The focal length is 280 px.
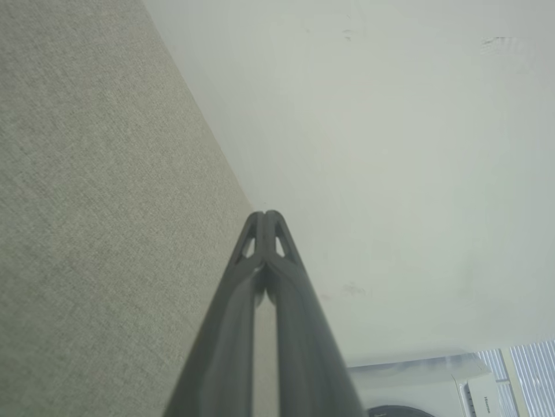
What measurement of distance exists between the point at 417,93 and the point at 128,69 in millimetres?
532

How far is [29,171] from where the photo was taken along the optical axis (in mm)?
144

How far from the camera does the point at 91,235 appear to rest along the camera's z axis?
6.67 inches

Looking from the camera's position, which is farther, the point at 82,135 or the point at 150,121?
the point at 150,121

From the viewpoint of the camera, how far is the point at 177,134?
0.934 feet

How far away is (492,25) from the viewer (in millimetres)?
485

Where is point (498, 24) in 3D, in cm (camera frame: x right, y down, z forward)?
(39.9, -33.3, 48.3)

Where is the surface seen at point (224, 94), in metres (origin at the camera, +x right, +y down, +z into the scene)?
(-0.110, -0.238, 0.586)

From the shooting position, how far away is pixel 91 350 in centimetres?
15.5

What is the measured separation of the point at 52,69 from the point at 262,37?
44.0 centimetres

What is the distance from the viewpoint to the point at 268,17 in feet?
1.65

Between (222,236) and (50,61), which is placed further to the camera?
(222,236)

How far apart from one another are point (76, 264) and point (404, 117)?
0.61 m

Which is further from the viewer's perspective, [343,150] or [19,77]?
[343,150]

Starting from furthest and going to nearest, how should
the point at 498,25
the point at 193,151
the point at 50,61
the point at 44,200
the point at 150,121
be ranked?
the point at 498,25, the point at 193,151, the point at 150,121, the point at 50,61, the point at 44,200

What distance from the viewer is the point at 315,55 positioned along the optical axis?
0.53m

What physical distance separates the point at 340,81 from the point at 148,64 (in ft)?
1.30

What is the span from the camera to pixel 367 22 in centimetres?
49.7

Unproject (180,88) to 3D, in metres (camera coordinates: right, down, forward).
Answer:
(-0.111, -0.138, 0.321)

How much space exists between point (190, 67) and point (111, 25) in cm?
35.4

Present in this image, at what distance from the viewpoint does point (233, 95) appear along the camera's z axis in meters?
0.58

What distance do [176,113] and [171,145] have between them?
4.7 cm

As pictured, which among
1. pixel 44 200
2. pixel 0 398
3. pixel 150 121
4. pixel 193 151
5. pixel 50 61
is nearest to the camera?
pixel 0 398
